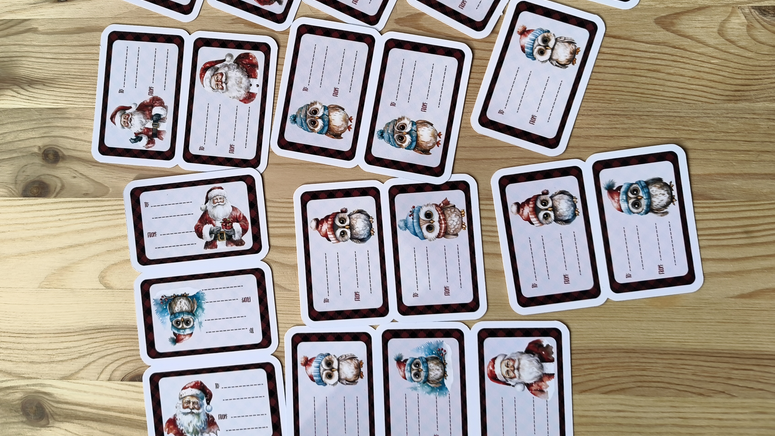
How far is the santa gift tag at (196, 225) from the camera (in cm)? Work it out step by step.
Edge pixels: (127, 226), (265, 211)
Actual size ~ 7.6 cm
Size in the image = sqrt((265 - 127)**2 + (226 - 211)**2) = 139 px
Focal length ~ 650 px
Depth = focal length * actual size / size in the image = 650 * 7.6 / 139 = 35.5 cm
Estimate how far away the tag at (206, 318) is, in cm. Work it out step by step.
Edge pixels: (137, 317), (274, 304)
Actual size ~ 7.4 cm
Size in the image = sqrt((274 - 137)**2 + (317 - 304)**2) = 138 px
Depth = focal length * actual size / size in the image = 650 * 7.4 / 138 = 34.9 cm
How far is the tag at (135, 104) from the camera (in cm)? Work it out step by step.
Edge pixels: (145, 26), (134, 164)
Actual size ~ 7.5 cm
Size in the image = sqrt((145 - 134)**2 + (164 - 26)**2) = 138 px
Depth = focal length * actual size / size in the image = 650 * 7.5 / 138 = 35.3 cm
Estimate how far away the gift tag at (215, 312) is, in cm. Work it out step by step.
Edge pixels: (137, 319), (275, 306)
Actual size ~ 7.4 cm
Size in the image = sqrt((275 - 137)**2 + (319 - 306)**2) = 139 px
Depth = focal length * actual size / size in the image = 650 * 7.4 / 139 = 34.6 cm
